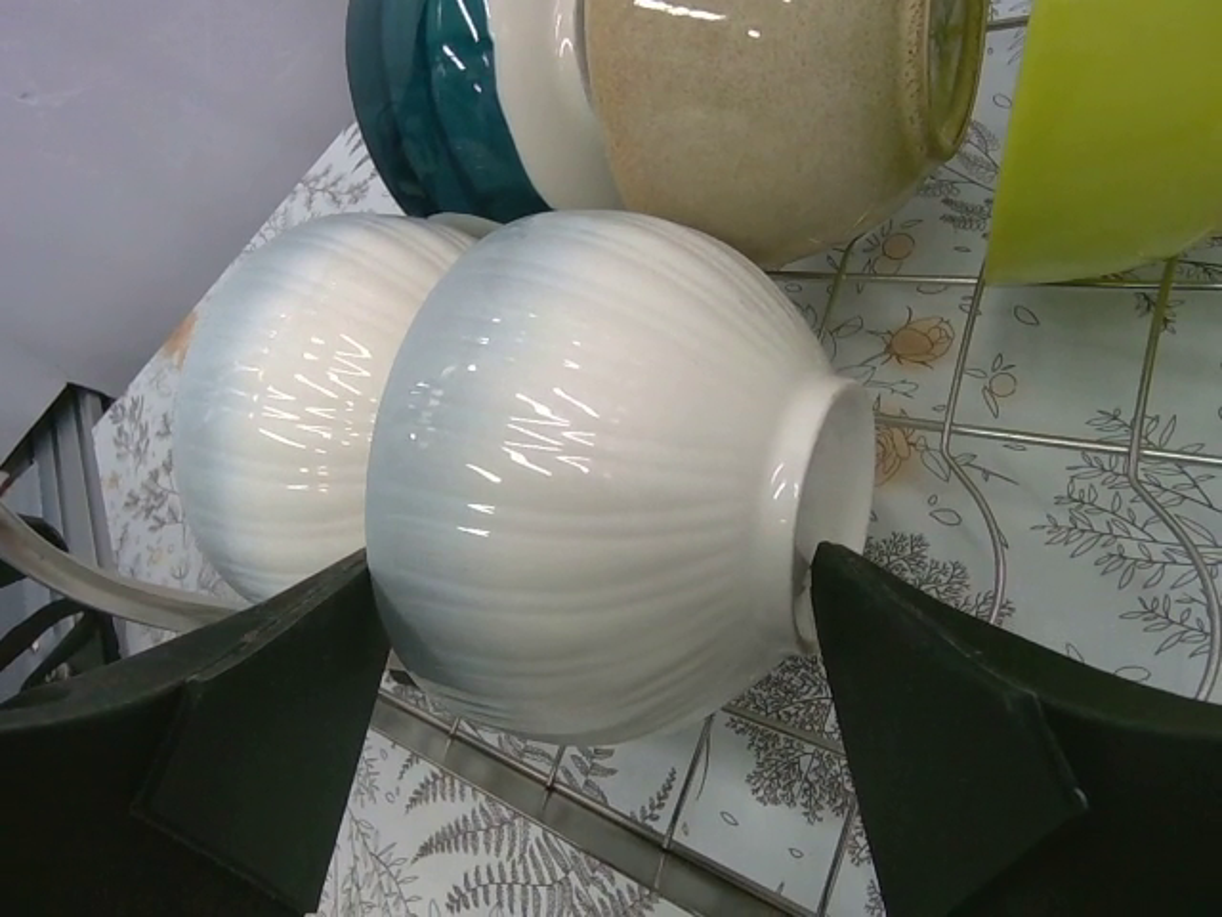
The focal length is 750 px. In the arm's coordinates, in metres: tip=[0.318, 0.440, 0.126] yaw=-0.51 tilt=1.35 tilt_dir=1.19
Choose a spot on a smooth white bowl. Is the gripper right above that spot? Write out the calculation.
Smooth white bowl: pixel (621, 440)
Spot straight below the gripper: (604, 563)
Offset right in the picture ~ 0.022 m
Offset up in the picture ~ 0.008 m
Picture right, in the arm's axes = (cos(yaw), sin(yaw)) = (cos(-0.51), sin(-0.51)) = (0.873, -0.488)
Picture up, in the arm's axes = (-sin(yaw), cos(yaw)) = (0.488, 0.873)
Move = offset right * picture right + offset up * picture up = 0.022 * (0.873, -0.488) + 0.008 * (0.488, 0.873) = (0.023, -0.004) m
Goal = tip + move = (0.318, 0.440) + (0.023, -0.004) = (0.341, 0.436) m
Distance to move = sqrt(0.023**2 + (-0.004)**2) = 0.023 m
Lined up (within 0.02 m)? 0.023 >= 0.02, so no
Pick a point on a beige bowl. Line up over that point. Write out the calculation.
Beige bowl: pixel (774, 125)
Spot straight below the gripper: (604, 563)
Offset right in the picture ~ 0.047 m
Offset up in the picture ~ 0.087 m
Picture right, in the arm's axes = (cos(yaw), sin(yaw)) = (cos(-0.51), sin(-0.51)) = (0.873, -0.488)
Picture up, in the arm's axes = (-sin(yaw), cos(yaw)) = (0.488, 0.873)
Move = offset right * picture right + offset up * picture up = 0.047 * (0.873, -0.488) + 0.087 * (0.488, 0.873) = (0.083, 0.053) m
Goal = tip + move = (0.318, 0.440) + (0.083, 0.053) = (0.401, 0.493) m
Distance to move = sqrt(0.083**2 + 0.053**2) = 0.098 m
Lined up to begin with (within 0.02 m)? 0.098 >= 0.02, so no
